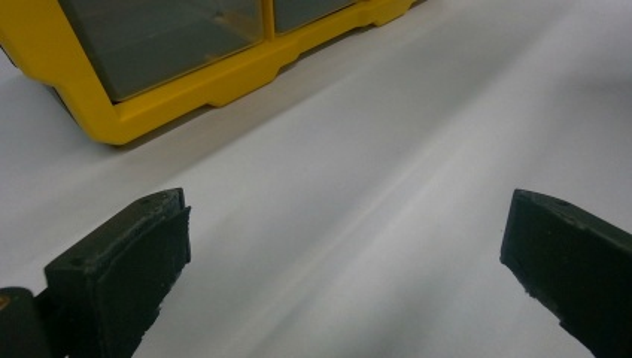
<question>Range to the spot at (233,23)? In centimetres, please.</question>
<answer>21.1 cm.</answer>
<question>Give the depth of the bare worktop at (418,149) relative to the camera. In centimetres, please.</question>
<answer>20.8 cm.</answer>
<question>Give me the range from the camera to the organizer at (187,82). In centimetres, please.</question>
<answer>20.1 cm.</answer>
<question>What distance is the spot at (608,187) from the camera at? In centimetres, please.</question>
<answer>19.2 cm.</answer>
<question>Tell me the distance from the camera to the spot at (301,342). In centimetres, please.</question>
<answer>13.1 cm.</answer>
<question>What's the distance between the organizer at (187,82) and the bare worktop at (418,149)? In centimetres, please.</question>
<answer>15.2 cm.</answer>
